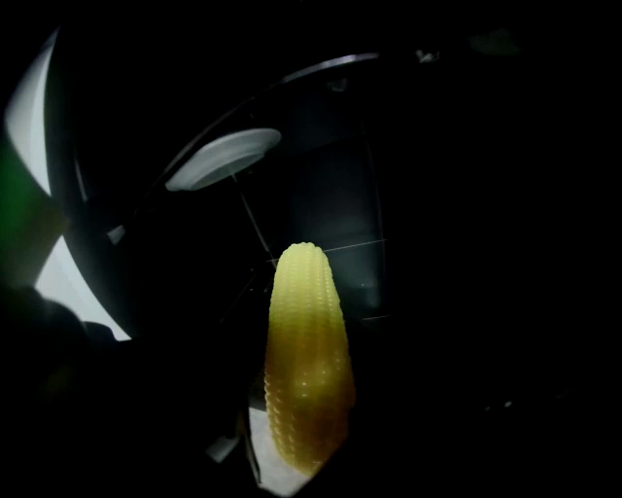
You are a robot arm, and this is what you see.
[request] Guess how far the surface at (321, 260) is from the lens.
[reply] 11.5 cm
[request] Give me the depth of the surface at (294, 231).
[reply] 33.3 cm
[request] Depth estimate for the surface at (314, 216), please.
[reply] 30.7 cm
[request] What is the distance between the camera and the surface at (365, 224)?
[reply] 28.7 cm
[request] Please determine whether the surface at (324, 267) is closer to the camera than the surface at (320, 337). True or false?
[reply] false
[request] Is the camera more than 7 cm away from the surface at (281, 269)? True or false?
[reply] true
